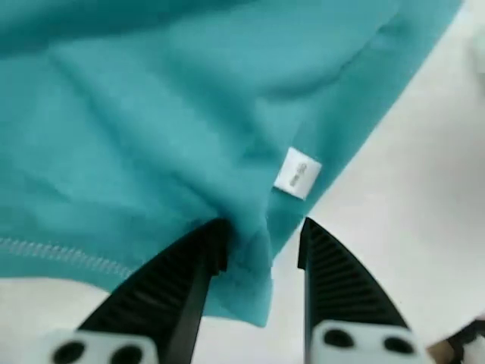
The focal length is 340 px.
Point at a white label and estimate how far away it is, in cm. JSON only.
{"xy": [297, 173], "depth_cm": 12.9}
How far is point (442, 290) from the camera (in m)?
0.16
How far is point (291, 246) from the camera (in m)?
0.14
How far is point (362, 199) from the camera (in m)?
0.13
